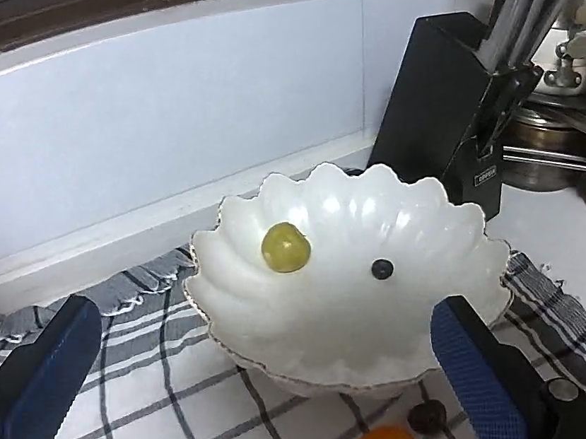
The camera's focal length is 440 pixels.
To bring the black knife block located at 454,109 horizontally closer to the green fruit located at 285,249, is moving it leftward in the image the wrong way?
1) yes
2) no

2

Which side of the green fruit located at 285,249, right or left in the image, would need padding to protect it from a sideways knock against the black knife block located at 454,109?
1) left
2) right

2

